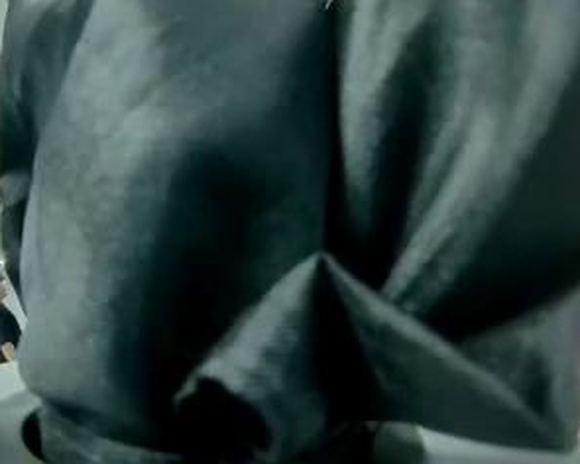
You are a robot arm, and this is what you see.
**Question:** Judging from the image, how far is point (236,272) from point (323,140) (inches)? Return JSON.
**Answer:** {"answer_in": 2.1}

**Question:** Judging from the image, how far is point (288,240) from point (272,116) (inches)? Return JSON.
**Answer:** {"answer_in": 1.5}

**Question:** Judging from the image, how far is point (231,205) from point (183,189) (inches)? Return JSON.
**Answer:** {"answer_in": 0.6}

